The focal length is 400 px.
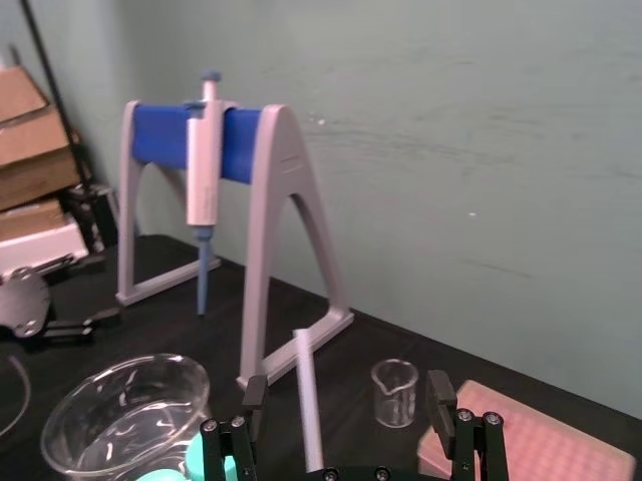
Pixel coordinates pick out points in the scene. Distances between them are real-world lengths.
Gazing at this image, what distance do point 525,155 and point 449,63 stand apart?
17.7 cm

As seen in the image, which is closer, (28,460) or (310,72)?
(28,460)

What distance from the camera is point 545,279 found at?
615 mm

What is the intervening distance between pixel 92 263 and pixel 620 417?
0.53 meters

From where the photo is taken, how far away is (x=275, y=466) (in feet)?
1.09

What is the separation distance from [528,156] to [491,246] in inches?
6.17

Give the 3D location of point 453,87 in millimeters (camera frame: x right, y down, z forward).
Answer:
(196, -243, 598)

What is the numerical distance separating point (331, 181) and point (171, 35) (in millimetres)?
598

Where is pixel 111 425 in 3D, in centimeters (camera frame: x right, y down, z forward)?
(-15.0, 12.6, 27.6)

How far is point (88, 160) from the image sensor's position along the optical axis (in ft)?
5.55

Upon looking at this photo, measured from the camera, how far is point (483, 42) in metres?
0.55

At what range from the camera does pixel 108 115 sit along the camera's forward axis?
1.41 metres

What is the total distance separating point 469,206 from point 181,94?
829mm

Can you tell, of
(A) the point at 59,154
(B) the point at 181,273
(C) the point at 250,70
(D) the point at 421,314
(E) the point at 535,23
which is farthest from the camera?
(A) the point at 59,154

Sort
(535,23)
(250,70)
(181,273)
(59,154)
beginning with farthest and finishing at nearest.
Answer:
(59,154)
(250,70)
(181,273)
(535,23)

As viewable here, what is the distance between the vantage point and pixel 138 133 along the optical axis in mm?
508

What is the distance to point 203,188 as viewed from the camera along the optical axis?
0.39 m

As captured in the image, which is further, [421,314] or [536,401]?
[421,314]

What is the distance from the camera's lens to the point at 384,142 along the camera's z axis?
0.71 metres

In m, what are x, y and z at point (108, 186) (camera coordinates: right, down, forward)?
(-0.905, -0.252, 1.645)

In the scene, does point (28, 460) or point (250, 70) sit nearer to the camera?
point (28, 460)

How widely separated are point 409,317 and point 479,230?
0.26 meters

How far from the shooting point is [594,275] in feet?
1.86
